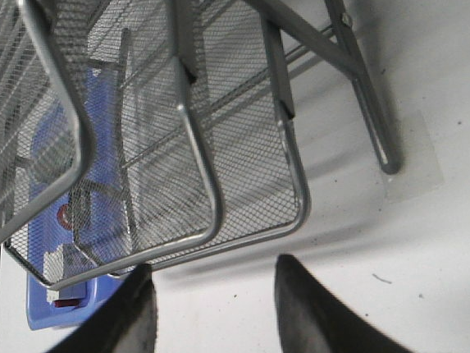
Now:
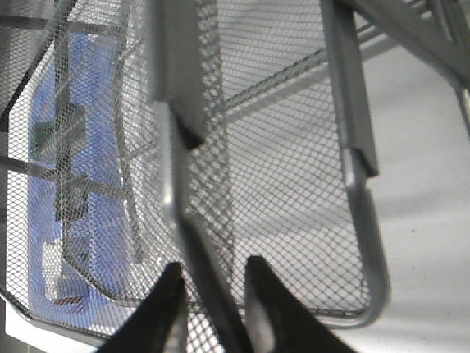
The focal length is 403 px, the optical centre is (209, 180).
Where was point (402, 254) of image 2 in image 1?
[329, 199]
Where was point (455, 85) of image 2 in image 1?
[350, 77]
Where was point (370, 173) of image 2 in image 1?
[290, 116]
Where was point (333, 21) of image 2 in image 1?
[267, 35]
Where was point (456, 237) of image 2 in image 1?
[360, 179]
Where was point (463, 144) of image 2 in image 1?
[360, 118]
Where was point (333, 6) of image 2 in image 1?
[266, 26]
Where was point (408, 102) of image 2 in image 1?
[327, 97]
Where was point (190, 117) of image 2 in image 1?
[190, 66]
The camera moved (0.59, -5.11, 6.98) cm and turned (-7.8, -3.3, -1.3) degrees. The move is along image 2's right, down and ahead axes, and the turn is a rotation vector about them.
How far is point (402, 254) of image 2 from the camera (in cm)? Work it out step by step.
Match in image 1: (329, 199)
Lens distortion: small
Without the rotation = (329, 199) rotated by (7.8, 3.3, 1.3) degrees = (355, 147)
Parallax in y = 147 - 254 = -107 px
Pixels from centre = 147 - 180 = -33 px
Depth = (focal length * move down - pixels from centre * move ahead) / parallax = (403 * (-5.11) - (-33) * 6.98) / (-107) = (-2059.33 - (-230.34)) / (-107) = -1828.99 / (-107) = 17.1 cm
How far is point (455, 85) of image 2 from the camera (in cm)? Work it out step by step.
Match in image 1: (350, 77)
Lens distortion: small
Without the rotation = (350, 77) rotated by (7.8, 3.3, 1.3) degrees = (387, 17)
Parallax in x = 387 - 455 = -68 px
Pixels from centre = 387 - 209 = 178 px
Depth = (focal length * move right - pixels from centre * move ahead) / parallax = (403 * 0.59 - 178 * 6.98) / (-68) = (237.77 - 1242.44) / (-68) = -1004.67 / (-68) = 14.8 cm
